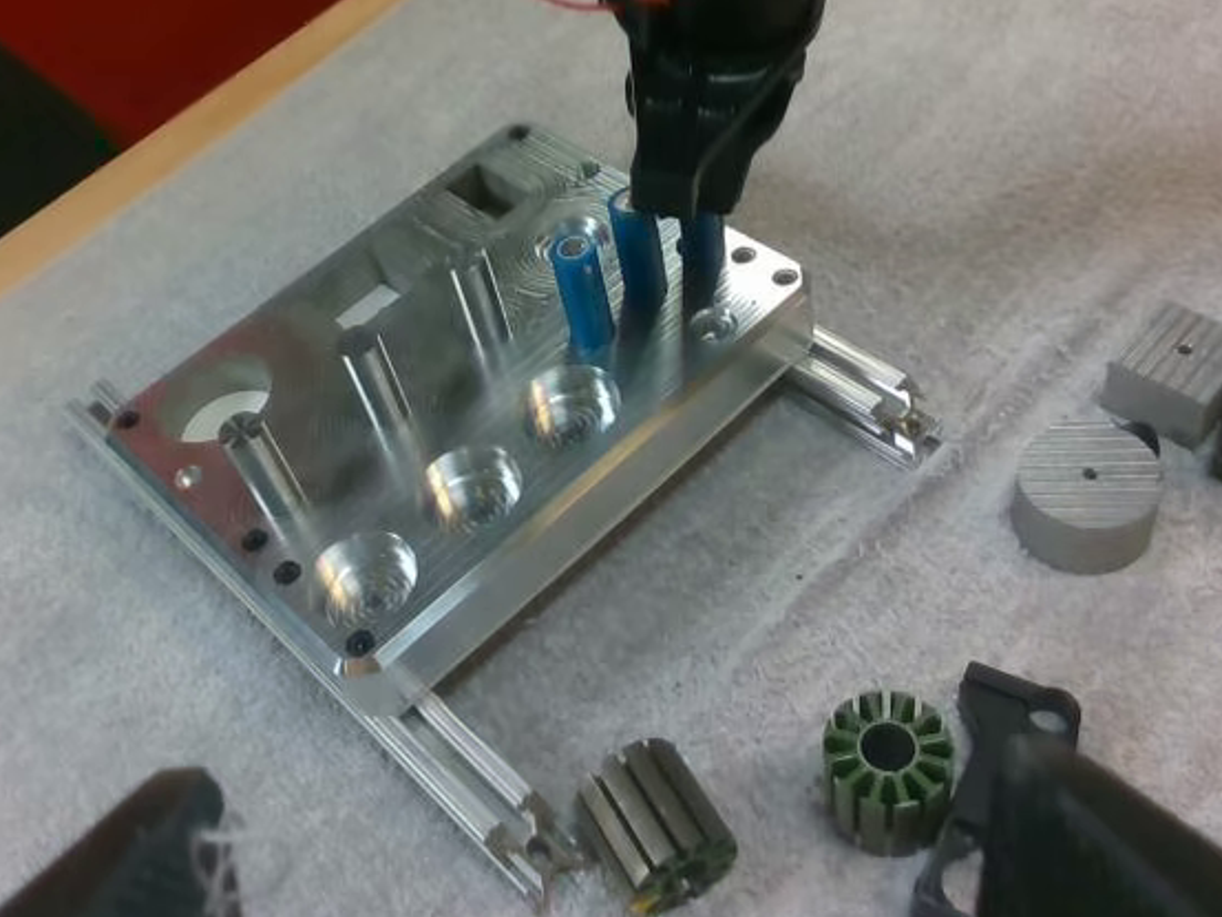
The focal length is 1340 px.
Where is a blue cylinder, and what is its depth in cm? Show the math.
Location: (575, 246)
Opposite edges: (569, 228), (592, 350)
Size in the image = sqrt((592 - 569)^2 + (350 - 228)^2) = 124 px
Real size ≈ 5.0 cm
Distance = focal length * real size / size in the image = 1340 * 5.0 / 124 = 54.0 cm
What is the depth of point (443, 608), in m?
0.47
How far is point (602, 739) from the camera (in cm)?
48.9
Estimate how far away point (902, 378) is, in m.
0.54
